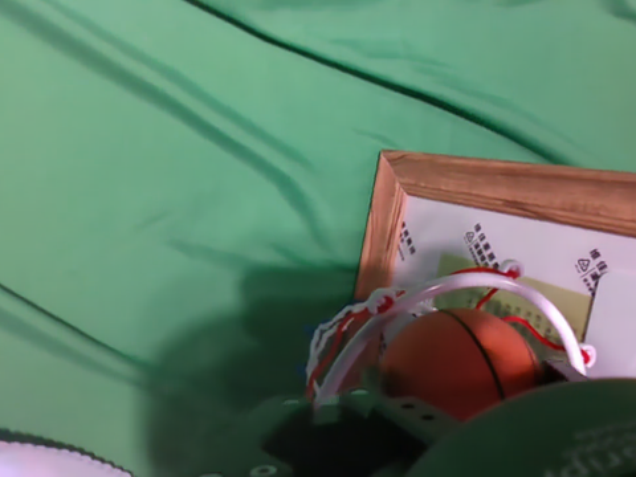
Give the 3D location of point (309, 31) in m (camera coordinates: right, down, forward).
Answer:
(-0.006, -0.139, 0.404)

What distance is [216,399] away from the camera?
17.16 inches

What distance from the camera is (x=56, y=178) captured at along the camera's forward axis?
0.40 meters

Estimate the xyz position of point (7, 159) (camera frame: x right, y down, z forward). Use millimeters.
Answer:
(-193, -49, 390)

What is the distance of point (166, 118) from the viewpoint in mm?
404

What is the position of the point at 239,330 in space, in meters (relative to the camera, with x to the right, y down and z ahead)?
(-0.056, 0.066, 0.433)

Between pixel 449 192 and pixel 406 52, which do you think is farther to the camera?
pixel 406 52

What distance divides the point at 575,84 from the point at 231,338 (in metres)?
0.33

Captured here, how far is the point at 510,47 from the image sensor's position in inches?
17.40

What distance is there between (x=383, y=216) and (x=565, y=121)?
6.62 inches

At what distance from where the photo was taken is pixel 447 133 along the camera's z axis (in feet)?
1.46

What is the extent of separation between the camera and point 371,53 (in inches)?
16.42

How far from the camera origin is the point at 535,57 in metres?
0.45

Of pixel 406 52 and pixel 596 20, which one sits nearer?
pixel 406 52

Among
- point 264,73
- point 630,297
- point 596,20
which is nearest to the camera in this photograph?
point 630,297

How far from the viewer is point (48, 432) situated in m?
0.41

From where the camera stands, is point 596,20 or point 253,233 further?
point 596,20

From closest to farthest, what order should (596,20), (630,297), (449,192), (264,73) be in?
(630,297)
(449,192)
(264,73)
(596,20)

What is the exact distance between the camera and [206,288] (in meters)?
0.42

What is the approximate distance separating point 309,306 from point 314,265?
1.21 inches

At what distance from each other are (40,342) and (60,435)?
0.07 metres

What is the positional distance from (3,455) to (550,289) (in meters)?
0.35
